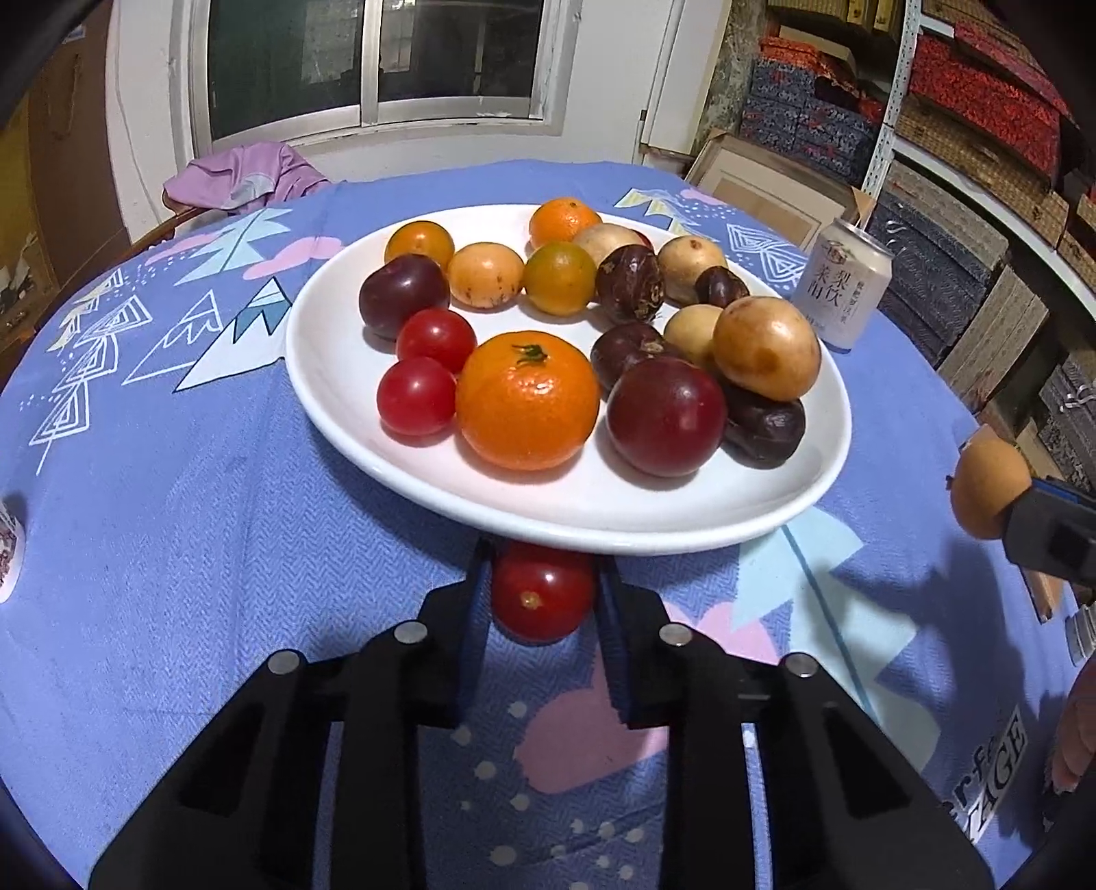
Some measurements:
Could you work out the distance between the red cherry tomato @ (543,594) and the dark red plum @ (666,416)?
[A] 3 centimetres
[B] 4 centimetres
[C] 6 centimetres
[C] 6 centimetres
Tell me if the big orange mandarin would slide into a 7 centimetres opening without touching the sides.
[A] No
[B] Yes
[B] Yes
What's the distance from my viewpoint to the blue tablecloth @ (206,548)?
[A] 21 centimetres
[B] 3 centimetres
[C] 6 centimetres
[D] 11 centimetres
[D] 11 centimetres
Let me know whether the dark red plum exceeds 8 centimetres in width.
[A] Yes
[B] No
[B] No
